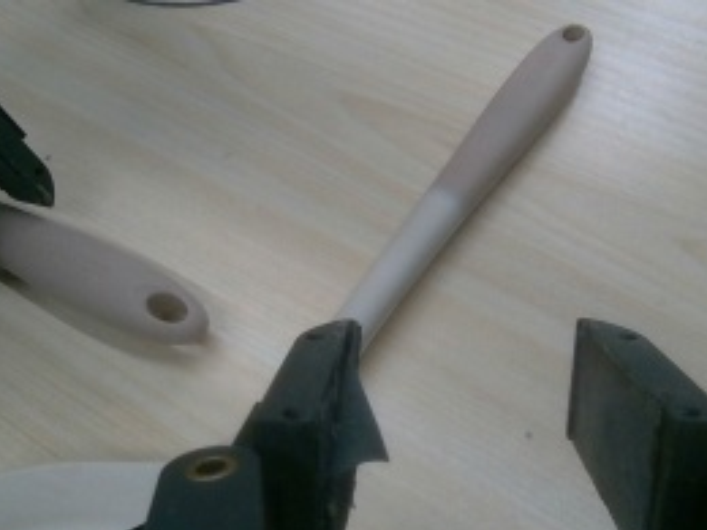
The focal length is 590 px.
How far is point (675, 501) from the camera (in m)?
0.073
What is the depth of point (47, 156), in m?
0.226
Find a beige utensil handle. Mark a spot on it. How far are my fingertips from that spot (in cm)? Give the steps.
Where the fingertips would meet: pixel (459, 360), depth ≈ 11.2 cm
Beige utensil handle: pixel (539, 88), depth ≈ 22.8 cm
Forward = object depth - fingertip depth = 22.8 - 11.2 = 11.6 cm
Right of the fingertips ≈ 4.0 cm
Down from the fingertips ≈ -9.8 cm
Total distance = √(forward² + right² + down²) = √(11.6² + 4.0² + (-9.8)²) = 15.7 cm
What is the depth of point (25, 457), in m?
0.169
